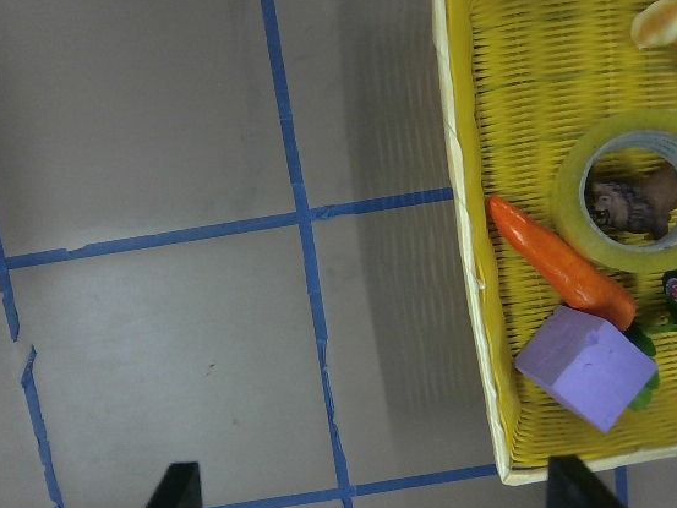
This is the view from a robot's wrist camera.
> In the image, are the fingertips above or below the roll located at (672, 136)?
below
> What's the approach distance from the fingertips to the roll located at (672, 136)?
23.1 centimeters
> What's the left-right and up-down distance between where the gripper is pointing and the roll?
right 21.4 centimeters, up 12.2 centimeters
